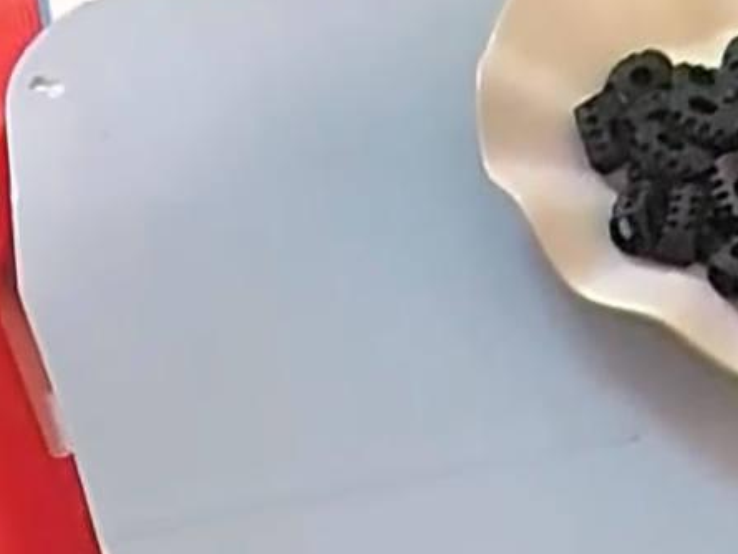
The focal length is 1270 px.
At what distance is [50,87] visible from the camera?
0.40 metres

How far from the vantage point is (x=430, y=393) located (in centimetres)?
46.8

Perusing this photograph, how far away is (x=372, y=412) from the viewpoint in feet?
1.54

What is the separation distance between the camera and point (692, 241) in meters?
0.34

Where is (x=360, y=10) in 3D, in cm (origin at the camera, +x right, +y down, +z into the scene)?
(-0.3, -8.8, 42.6)

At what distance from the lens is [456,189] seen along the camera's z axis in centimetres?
44.6

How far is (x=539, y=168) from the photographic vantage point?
1.159 ft

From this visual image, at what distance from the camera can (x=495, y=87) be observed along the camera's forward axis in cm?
36.5

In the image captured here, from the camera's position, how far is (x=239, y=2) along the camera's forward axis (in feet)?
1.37

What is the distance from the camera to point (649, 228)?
1.110 ft
